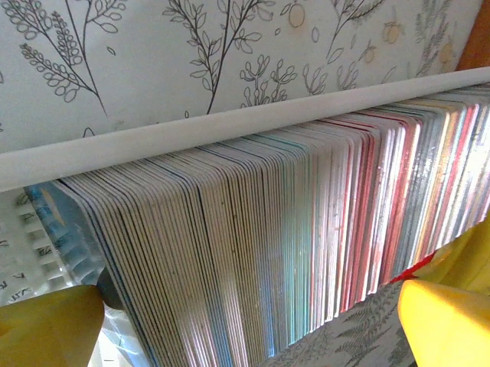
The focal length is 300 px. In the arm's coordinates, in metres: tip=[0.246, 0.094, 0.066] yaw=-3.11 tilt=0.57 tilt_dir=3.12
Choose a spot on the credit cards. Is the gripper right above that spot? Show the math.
Credit cards: at (268, 230)
Spot straight below the gripper: (250, 296)
Gap right in the picture ≈ 0.006 m
Gap up in the picture ≈ 0.023 m
Picture right, in the arm's axes = (cos(yaw), sin(yaw)) = (cos(-3.11), sin(-3.11)) = (-1.000, -0.032)
Picture up, in the arm's axes = (-sin(yaw), cos(yaw)) = (0.032, -1.000)
Move = gap right × picture right + gap up × picture up = 0.006 × (-1.000, -0.032) + 0.023 × (0.032, -1.000) = (-0.005, -0.023) m
Target = tip + move = (0.246, 0.094) + (-0.005, -0.023) = (0.241, 0.071) m
Length of the move = √((-0.005)² + (-0.023)²) = 0.024 m
Lined up (within 0.02 m)? 0.024 ≥ 0.02, so no
